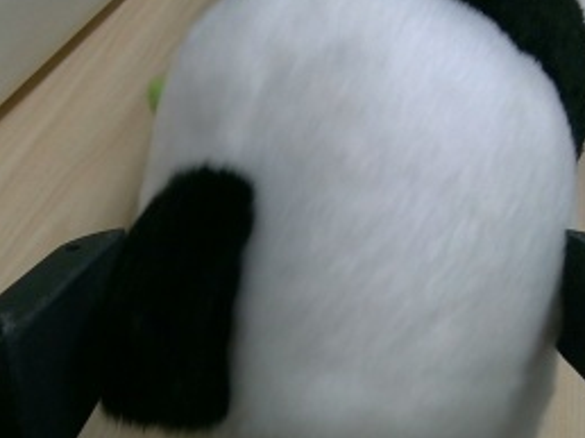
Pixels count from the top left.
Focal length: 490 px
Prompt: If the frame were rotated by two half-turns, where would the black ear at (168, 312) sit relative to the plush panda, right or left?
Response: left

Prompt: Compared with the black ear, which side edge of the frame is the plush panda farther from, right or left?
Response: left

